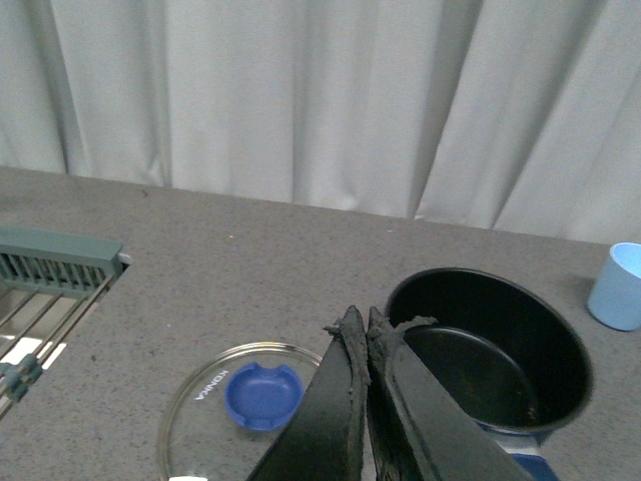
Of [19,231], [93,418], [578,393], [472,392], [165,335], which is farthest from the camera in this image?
[19,231]

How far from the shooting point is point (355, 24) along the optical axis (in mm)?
489

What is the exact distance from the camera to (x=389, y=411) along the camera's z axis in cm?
7.5

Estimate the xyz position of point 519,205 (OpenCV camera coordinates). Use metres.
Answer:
(0.300, -0.061, 0.598)

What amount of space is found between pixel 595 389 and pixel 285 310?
0.334 m

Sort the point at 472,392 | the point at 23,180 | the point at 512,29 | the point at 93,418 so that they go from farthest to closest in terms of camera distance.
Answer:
the point at 23,180 → the point at 512,29 → the point at 472,392 → the point at 93,418

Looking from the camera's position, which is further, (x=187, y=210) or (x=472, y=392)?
(x=187, y=210)

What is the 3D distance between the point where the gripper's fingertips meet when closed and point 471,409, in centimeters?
32.8

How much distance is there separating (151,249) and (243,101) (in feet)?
0.787

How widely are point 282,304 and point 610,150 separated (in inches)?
19.48

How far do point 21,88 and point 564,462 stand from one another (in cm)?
82.3

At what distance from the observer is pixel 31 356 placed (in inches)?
16.03

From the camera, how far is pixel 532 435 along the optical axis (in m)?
0.271

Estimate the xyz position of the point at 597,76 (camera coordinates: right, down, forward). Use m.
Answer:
(0.333, -0.204, 0.476)

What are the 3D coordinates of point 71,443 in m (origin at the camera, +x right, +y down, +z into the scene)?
(-0.203, 0.161, 0.324)

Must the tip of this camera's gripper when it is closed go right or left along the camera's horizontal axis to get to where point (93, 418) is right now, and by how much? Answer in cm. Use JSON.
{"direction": "left", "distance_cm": 20.6}

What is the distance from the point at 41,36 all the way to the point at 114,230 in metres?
0.298

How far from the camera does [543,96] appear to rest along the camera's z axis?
0.516 meters

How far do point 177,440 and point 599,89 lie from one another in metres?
0.600

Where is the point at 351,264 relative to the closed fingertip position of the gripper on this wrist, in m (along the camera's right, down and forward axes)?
(0.031, 0.005, 0.436)

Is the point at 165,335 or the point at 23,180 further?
the point at 23,180

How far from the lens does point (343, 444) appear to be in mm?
60

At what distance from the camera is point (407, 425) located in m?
0.066

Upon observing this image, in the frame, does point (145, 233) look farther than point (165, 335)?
Yes

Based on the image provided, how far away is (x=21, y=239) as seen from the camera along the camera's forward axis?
527 mm

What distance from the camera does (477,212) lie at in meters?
0.624

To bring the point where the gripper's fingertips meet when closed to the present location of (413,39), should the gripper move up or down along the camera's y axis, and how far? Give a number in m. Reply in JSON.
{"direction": "up", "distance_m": 0.269}
